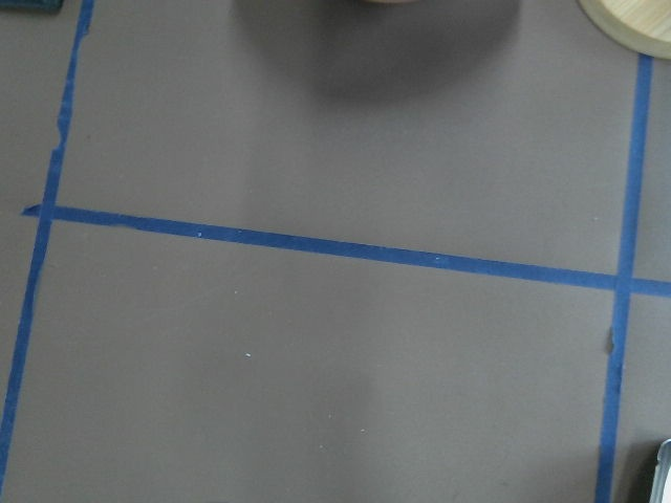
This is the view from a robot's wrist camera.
Prompt: The spot at (57, 456) from the spot at (96, 157), distance? In centimeters, please.
Response: about 21.0 centimeters

Prompt: Quick one: depth of the spot at (587, 17)? In centimeters, please.
Response: about 33.7 centimeters

Prompt: Tell me how far it is between the spot at (587, 17) and the spot at (219, 272). In centimeters, please.
Response: about 31.3 centimeters

Prompt: In this picture, how far from the camera is the spot at (380, 291)? In centimeters, please.
Response: about 33.0 centimeters

